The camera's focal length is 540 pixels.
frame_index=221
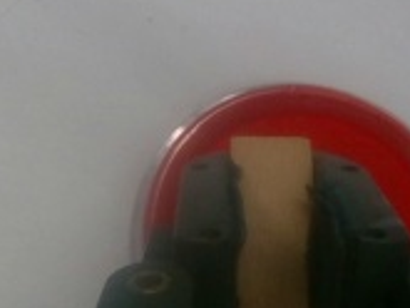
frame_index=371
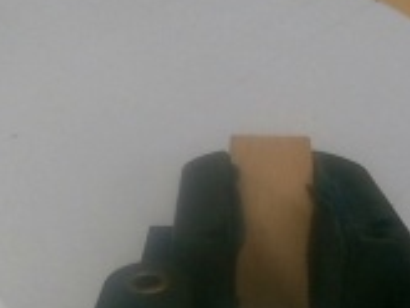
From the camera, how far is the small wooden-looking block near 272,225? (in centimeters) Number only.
9.4

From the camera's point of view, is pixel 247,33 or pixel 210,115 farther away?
pixel 247,33

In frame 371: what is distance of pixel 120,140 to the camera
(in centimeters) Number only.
29.9

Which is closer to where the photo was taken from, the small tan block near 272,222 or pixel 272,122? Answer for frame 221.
small tan block near 272,222

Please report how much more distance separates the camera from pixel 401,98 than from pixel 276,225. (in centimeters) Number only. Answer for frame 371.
24.7

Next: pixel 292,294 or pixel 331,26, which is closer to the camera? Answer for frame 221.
pixel 292,294

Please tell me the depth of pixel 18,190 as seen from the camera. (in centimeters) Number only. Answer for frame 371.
27.3

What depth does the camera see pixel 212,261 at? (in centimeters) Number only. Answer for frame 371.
7.6

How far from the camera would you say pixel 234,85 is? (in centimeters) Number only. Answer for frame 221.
15.2

